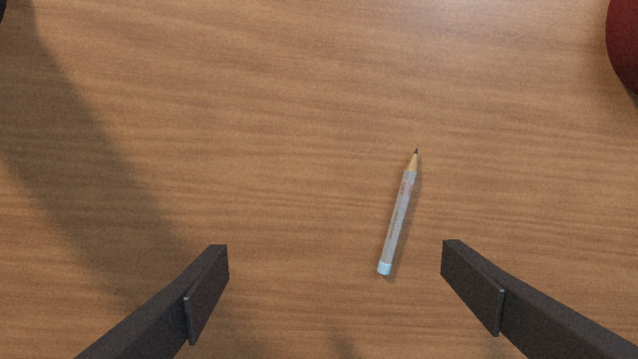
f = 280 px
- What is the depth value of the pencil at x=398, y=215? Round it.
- roughly 19 cm
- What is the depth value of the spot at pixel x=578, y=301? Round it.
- roughly 21 cm
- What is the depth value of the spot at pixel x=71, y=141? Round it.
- roughly 18 cm
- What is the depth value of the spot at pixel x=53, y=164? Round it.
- roughly 18 cm
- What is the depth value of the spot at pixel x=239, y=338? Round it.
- roughly 21 cm
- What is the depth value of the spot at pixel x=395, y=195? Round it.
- roughly 19 cm
